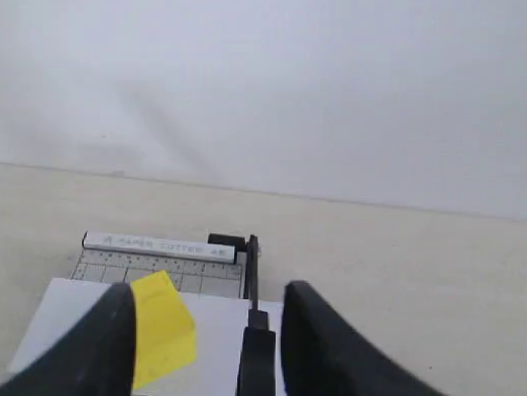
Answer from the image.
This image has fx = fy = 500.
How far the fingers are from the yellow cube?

11.3 inches.

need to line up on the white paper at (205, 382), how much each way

Left: 0.1 inches, down: 9.2 inches.

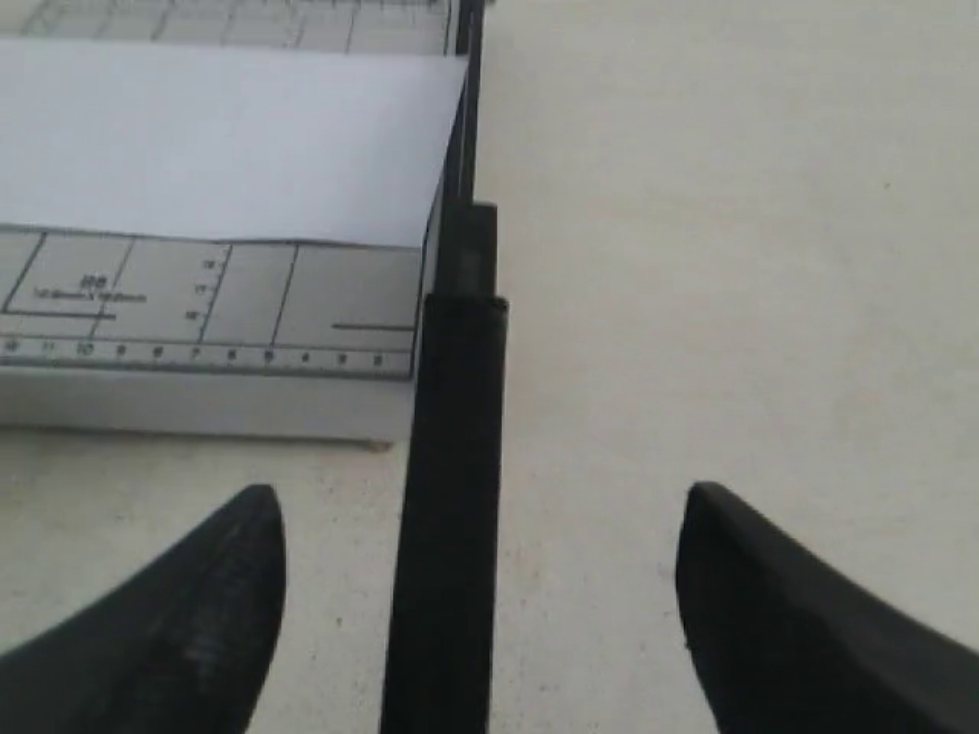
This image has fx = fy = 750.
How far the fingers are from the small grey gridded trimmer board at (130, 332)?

5.6 inches.

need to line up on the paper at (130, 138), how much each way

Left: 4.8 inches, up: 1.7 inches.

